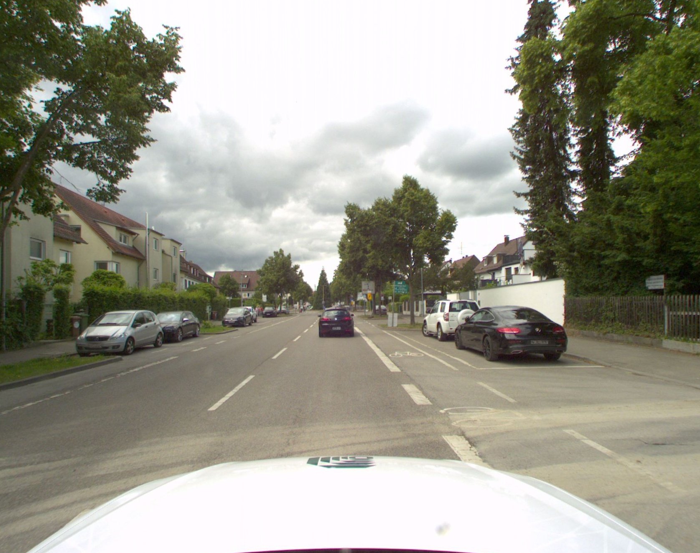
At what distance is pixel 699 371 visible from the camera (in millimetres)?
8058

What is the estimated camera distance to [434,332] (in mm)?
17602

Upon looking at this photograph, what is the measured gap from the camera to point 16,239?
19.6 m

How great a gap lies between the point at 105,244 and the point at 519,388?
3233cm

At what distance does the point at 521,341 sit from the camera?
379 inches

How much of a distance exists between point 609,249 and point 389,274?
33.3 m

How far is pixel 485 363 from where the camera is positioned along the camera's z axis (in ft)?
33.1

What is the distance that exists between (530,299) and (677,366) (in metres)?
12.5

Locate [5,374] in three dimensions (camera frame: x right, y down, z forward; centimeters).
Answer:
(-789, 220, 883)

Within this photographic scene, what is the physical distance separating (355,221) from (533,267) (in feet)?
33.8

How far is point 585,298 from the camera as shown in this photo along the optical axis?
1504 centimetres

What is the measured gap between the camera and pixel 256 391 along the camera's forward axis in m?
7.13

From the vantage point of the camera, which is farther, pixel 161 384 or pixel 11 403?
pixel 161 384

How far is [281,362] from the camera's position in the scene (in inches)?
426

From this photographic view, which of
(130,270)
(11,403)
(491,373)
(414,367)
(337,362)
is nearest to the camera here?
(11,403)

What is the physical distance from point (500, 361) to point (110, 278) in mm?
22499

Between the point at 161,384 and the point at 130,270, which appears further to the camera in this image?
the point at 130,270

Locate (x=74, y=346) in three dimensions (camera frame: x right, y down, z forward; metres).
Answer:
(-11.27, 2.83, 15.92)

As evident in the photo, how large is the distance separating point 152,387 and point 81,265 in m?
28.4

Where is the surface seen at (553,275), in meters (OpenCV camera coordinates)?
(10.03, -0.01, 20.61)

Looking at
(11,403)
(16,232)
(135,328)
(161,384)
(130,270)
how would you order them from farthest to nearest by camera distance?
(130,270) > (16,232) > (135,328) > (161,384) > (11,403)

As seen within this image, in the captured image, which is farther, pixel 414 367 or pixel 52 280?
pixel 52 280

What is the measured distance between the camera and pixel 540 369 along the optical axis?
9.13m
